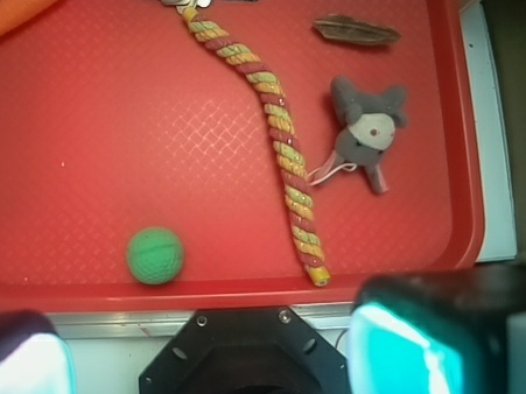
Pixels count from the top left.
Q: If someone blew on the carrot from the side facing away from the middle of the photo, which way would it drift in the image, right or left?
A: right
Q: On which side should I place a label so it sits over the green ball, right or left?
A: left
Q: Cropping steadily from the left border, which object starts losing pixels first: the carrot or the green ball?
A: the carrot
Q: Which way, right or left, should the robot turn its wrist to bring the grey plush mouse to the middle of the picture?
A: right
